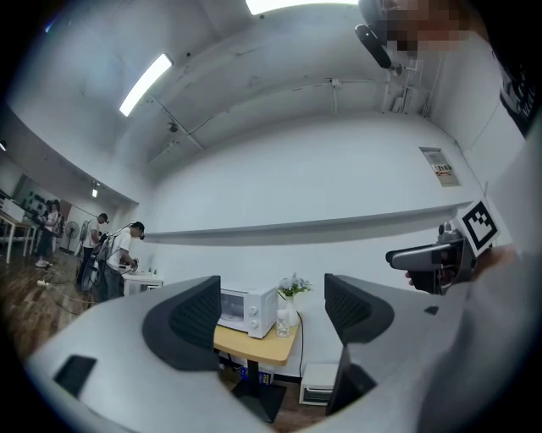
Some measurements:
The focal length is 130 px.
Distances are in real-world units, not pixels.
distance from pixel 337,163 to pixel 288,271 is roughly 1.10 m
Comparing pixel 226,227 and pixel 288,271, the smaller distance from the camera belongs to pixel 288,271.
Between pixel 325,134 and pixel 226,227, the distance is 1.52 m.
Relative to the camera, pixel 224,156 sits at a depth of 1.73 m.
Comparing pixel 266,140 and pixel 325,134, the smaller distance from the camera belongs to pixel 325,134.
